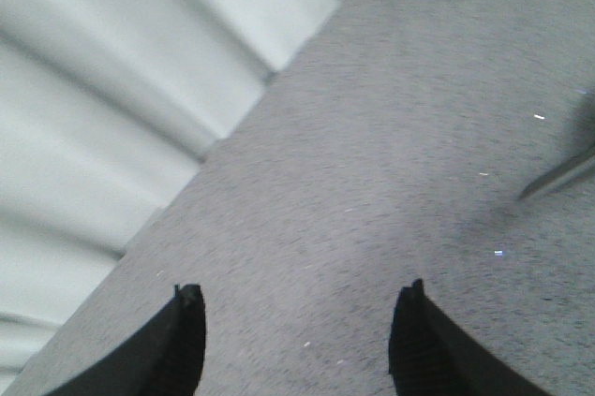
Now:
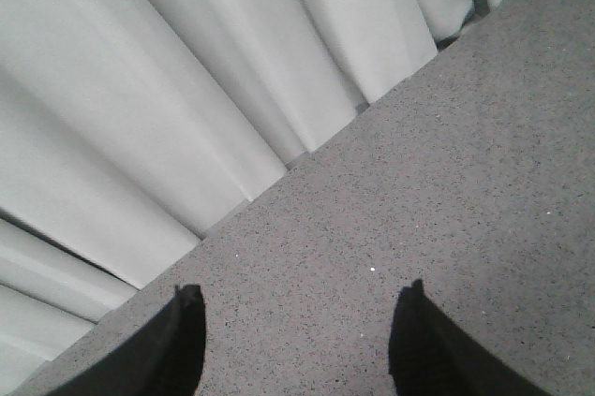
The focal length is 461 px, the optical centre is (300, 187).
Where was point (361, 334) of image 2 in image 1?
[306, 343]
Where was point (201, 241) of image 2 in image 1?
[119, 261]
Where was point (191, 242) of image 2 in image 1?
[108, 265]
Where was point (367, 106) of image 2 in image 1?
[274, 76]
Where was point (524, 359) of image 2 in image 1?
hidden
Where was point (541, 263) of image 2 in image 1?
[481, 232]
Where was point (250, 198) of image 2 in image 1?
[165, 204]
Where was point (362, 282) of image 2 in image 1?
[299, 283]
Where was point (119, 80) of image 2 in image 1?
out of view
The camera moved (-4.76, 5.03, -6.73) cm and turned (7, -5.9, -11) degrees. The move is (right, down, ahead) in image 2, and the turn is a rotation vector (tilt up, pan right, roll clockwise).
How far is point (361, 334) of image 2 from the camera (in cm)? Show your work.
Match in image 1: (306, 343)
Lens distortion: small
Corrected for the turn = (306, 343) rotated by (-7, 5.9, 11) degrees = (318, 412)
Shift in y = 412 − 334 = 78 px
Pixels from centre = 412 − 187 = 225 px
Depth = (focal length × move down − pixels from centre × move ahead) / shift = (461 × 5.03 − 225 × (-6.73)) / 78 = (2318.83 − (-1514.25)) / 78 = 3833.08 / 78 = 49.1 cm
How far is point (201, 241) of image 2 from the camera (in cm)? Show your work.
Match in image 1: (119, 261)
Lens distortion: small
Corrected for the turn = (119, 261) rotated by (-7, 5.9, 11) degrees = (152, 285)
Shift in x = 152 − 201 = -49 px
Pixels from centre = 152 − 300 = -148 px
Depth = (focal length × move right − pixels from centre × move ahead) / shift = (461 × (-4.76) − (-148) × (-6.73)) / (-49) = (-2194.36 − 996.04) / (-49) = -3190.4 / (-49) = 65.1 cm
